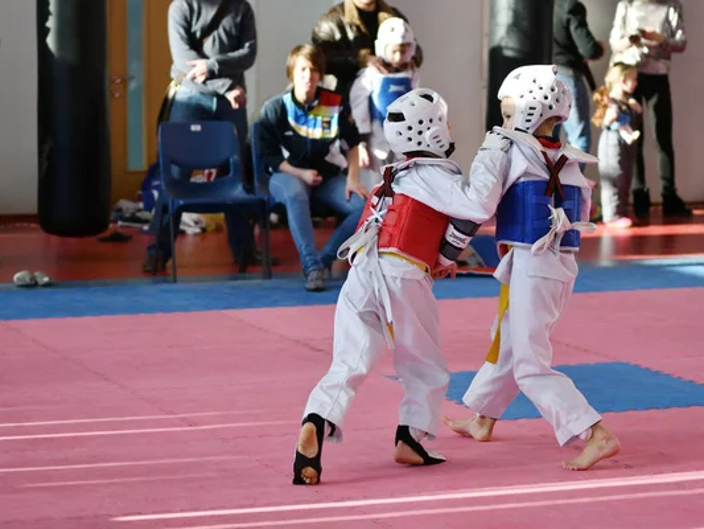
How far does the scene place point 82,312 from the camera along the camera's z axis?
1551cm

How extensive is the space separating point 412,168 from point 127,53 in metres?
15.4

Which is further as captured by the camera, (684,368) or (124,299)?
(124,299)

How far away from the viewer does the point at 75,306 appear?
52.1 feet

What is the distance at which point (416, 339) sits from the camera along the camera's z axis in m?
9.42

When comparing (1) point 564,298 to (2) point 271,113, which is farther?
(2) point 271,113

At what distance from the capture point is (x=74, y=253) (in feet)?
65.7

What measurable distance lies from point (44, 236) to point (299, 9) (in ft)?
12.7

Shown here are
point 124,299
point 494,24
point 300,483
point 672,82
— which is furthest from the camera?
point 672,82

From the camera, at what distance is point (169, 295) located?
658 inches

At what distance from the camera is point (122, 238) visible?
840 inches

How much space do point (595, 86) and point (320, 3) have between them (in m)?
2.63

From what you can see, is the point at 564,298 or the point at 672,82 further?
the point at 672,82

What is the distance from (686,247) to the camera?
21.4m

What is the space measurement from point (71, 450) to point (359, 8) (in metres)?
10.1

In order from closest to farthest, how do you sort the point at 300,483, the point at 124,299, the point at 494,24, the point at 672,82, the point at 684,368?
the point at 300,483 → the point at 684,368 → the point at 124,299 → the point at 494,24 → the point at 672,82

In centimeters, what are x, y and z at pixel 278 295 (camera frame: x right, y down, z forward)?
(-44, 19, 1694)

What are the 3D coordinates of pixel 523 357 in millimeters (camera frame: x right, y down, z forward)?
(577, 313, 9547)

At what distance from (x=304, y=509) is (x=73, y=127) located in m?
11.1

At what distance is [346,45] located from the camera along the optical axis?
19578mm

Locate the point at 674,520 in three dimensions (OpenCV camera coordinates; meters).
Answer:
(0.94, 0.75, 8.31)

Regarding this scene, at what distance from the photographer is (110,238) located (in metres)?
21.3

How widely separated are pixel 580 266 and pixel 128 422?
897 centimetres
